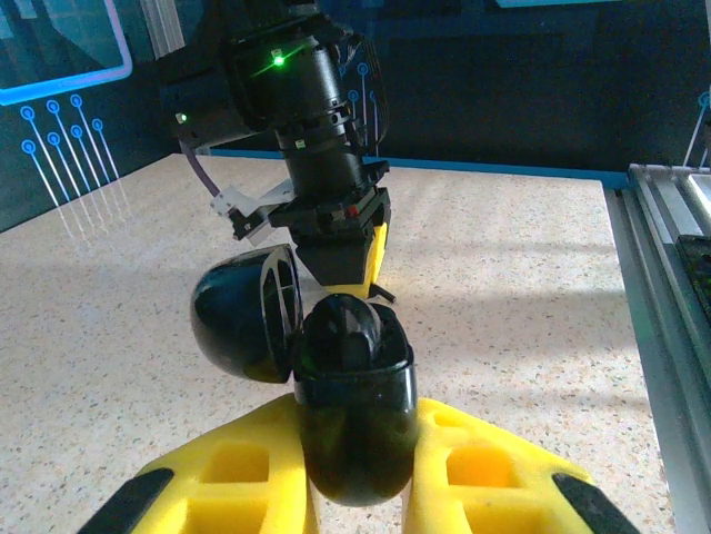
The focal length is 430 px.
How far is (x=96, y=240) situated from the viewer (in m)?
0.508

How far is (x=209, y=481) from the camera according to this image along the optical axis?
63 mm

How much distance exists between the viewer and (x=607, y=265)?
38.8 cm

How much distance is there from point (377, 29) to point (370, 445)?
2.171ft

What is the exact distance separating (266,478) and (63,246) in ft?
1.787

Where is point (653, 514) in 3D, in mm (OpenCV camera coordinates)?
(144, 120, 207)

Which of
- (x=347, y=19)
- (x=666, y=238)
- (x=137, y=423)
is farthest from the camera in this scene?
(x=347, y=19)

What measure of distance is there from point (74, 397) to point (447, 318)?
27.7cm

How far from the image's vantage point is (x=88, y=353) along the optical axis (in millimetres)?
337

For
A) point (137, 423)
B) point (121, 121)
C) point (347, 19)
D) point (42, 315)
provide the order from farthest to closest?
point (121, 121) → point (347, 19) → point (42, 315) → point (137, 423)

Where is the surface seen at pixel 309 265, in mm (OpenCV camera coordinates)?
(-36, -1, 342)

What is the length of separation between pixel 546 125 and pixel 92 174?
67.1 cm

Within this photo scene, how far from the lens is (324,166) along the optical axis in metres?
0.307

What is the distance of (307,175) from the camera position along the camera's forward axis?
31.2cm

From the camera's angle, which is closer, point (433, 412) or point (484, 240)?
point (433, 412)

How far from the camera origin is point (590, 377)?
0.281 metres

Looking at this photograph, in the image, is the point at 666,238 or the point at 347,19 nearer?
the point at 666,238

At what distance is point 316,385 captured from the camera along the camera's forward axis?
6.3 cm

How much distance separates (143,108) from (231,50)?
1.774 feet

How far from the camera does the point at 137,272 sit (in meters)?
0.439

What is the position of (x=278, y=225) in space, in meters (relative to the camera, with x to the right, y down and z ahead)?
(-0.056, -0.030, 0.314)

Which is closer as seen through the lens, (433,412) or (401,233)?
(433,412)
